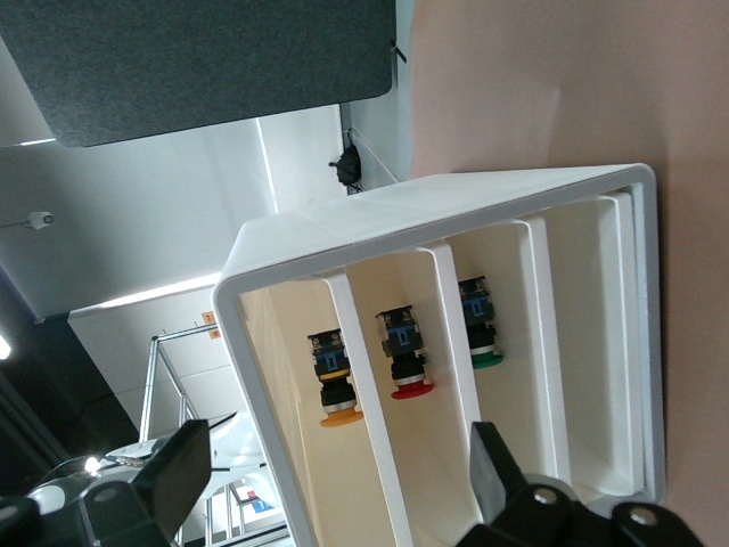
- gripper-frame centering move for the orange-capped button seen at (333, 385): left by 1.9 centimetres / down by 4.3 centimetres
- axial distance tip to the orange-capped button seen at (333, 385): 19.5 centimetres
